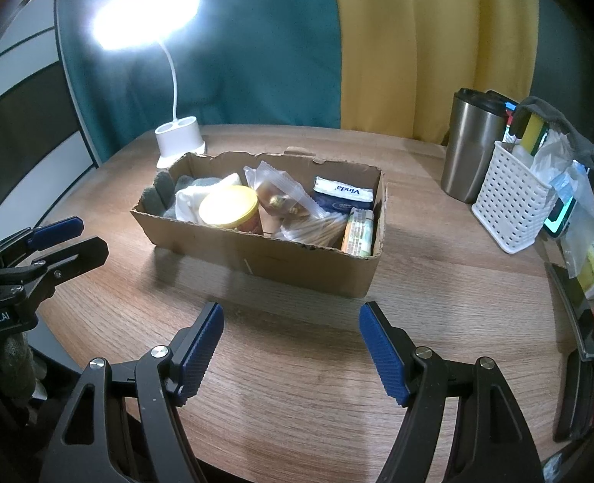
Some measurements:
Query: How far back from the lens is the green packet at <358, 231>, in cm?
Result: around 19.8 cm
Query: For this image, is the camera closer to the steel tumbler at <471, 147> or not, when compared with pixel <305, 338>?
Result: no
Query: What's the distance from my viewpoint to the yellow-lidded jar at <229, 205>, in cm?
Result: around 20.9 cm
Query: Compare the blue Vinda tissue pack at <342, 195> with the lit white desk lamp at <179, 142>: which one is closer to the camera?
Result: the blue Vinda tissue pack
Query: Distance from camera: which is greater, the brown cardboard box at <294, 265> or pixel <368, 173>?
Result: pixel <368, 173>
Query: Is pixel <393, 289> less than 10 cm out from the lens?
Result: no
